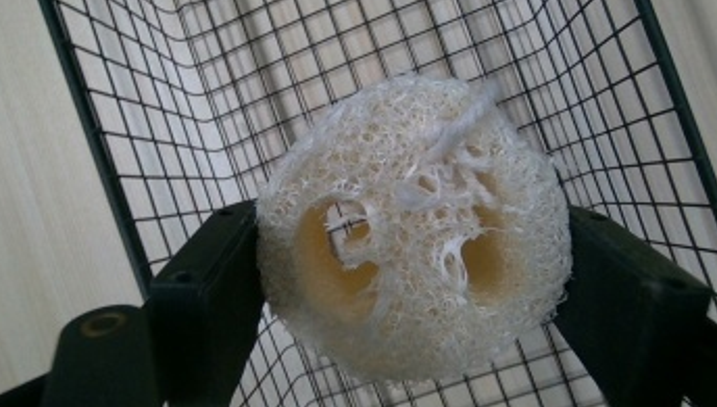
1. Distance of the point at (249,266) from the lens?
8.5 centimeters
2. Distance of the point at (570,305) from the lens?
8.8 centimeters
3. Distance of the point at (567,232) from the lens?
8.6 centimeters
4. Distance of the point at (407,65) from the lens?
19.1 centimeters
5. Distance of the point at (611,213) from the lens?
18.4 centimeters
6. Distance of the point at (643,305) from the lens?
6.7 centimeters
